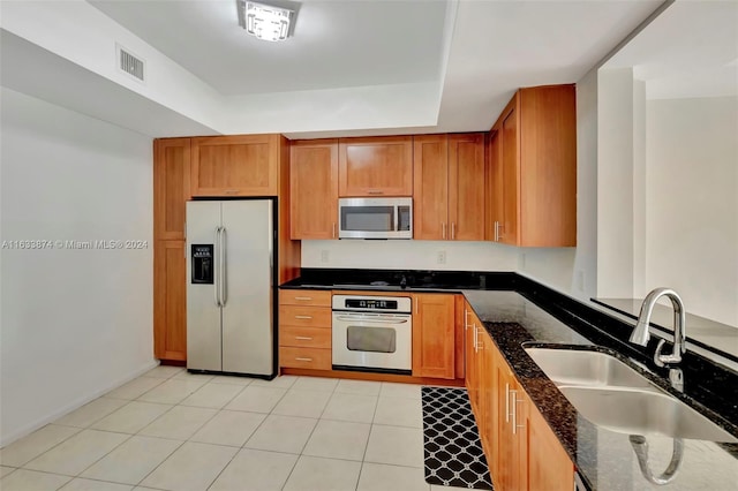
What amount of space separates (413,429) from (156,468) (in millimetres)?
1625

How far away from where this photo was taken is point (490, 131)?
330cm

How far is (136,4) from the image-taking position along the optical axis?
2.02 m

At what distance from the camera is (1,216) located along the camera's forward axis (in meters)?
2.34

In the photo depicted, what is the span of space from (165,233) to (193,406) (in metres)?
1.75

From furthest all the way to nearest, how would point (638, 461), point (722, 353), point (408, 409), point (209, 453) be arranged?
1. point (408, 409)
2. point (209, 453)
3. point (722, 353)
4. point (638, 461)

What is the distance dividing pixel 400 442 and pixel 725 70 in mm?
2886

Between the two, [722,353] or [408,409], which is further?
[408,409]

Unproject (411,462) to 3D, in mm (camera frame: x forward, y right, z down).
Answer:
(2139, 254, 1313)

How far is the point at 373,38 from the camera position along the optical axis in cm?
237

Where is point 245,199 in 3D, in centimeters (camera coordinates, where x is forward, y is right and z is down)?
(345, -121, -44)

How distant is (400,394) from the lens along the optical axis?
306 cm

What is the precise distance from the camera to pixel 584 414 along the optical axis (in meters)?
1.37

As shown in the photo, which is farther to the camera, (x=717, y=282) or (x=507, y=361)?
(x=717, y=282)

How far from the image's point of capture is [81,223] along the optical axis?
289 cm

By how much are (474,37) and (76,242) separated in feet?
10.6

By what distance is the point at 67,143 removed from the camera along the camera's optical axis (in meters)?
2.76

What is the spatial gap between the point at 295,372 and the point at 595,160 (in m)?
3.02

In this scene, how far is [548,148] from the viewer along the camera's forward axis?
226 cm

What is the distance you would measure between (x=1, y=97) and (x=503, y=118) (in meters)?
3.47

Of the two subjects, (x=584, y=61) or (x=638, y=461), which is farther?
(x=584, y=61)

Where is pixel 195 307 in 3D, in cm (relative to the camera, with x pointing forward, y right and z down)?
(346, -170, 60)

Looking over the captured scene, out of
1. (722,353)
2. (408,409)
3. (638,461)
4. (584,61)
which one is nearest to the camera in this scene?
(638,461)
